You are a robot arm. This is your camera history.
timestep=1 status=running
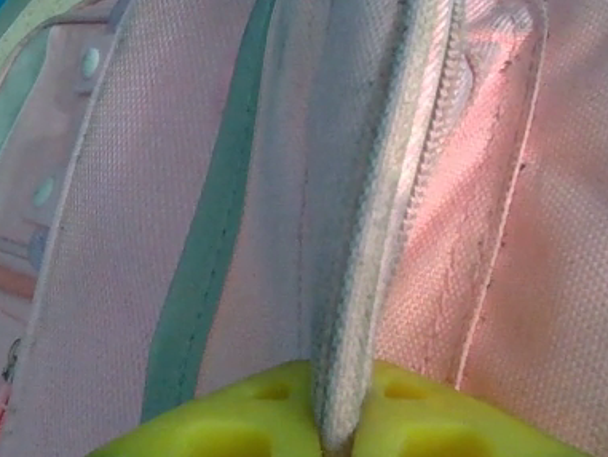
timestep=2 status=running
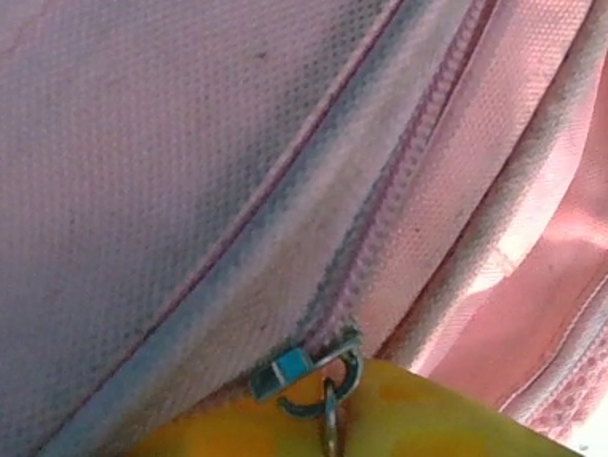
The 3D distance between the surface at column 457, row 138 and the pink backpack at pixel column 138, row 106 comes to 45 millimetres.
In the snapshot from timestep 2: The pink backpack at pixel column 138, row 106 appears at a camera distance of 73 millimetres.
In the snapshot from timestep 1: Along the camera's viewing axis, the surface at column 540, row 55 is 106 millimetres out.
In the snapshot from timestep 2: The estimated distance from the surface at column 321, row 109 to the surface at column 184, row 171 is 17 millimetres.
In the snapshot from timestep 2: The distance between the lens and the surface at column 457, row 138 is 89 millimetres.
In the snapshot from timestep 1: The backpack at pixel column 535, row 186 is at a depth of 101 millimetres.
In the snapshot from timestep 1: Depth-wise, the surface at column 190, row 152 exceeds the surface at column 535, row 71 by 38 millimetres.
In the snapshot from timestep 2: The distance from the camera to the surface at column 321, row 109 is 71 millimetres.
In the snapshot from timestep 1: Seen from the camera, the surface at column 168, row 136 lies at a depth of 146 millimetres.
